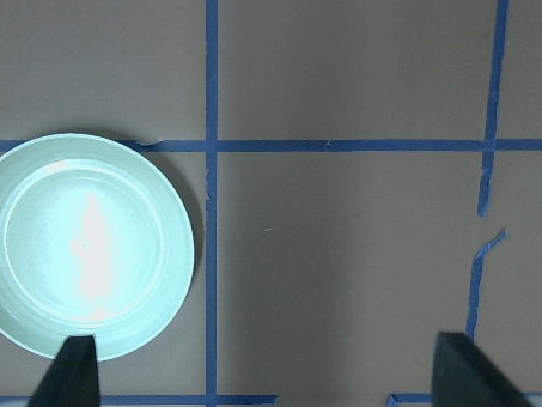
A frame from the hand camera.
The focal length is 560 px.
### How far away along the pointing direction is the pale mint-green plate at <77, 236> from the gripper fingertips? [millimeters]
315 mm

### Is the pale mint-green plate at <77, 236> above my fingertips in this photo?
yes

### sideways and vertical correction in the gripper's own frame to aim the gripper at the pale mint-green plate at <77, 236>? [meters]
0.144 m to the left, then 0.047 m down

